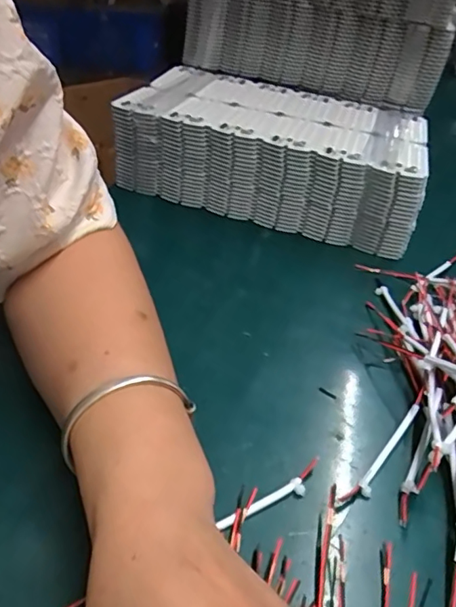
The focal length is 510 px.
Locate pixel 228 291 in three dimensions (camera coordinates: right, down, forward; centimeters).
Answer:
(0.0, -1.0, 42.1)

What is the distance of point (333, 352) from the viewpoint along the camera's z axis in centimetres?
37.7

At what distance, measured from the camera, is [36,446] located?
27.8cm

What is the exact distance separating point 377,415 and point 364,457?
37 millimetres

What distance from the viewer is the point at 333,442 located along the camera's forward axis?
31.2 centimetres

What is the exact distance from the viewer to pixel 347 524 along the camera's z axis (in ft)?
0.917

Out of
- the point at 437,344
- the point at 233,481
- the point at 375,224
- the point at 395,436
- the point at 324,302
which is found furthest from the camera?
the point at 375,224

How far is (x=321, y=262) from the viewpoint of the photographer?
0.474 m

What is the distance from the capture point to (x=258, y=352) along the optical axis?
372 millimetres

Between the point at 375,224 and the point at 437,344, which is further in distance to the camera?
the point at 375,224

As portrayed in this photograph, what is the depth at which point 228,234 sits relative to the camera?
1.620 feet

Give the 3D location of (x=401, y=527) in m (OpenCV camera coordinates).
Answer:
(0.092, 0.119, 0.277)

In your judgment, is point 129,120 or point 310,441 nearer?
point 310,441

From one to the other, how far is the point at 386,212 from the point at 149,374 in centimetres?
30.0

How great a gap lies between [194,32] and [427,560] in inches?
22.72

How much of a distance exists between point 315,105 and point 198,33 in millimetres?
165

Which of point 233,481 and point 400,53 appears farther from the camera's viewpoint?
point 400,53

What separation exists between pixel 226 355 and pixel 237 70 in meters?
0.390

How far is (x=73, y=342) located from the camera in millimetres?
267

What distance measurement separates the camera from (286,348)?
0.377 m

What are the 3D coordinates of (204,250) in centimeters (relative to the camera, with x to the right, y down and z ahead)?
(-2.1, -4.8, 46.2)

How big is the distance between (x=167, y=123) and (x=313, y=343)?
0.250m

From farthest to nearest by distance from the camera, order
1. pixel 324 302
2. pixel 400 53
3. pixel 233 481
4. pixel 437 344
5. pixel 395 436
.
pixel 400 53 → pixel 324 302 → pixel 437 344 → pixel 395 436 → pixel 233 481
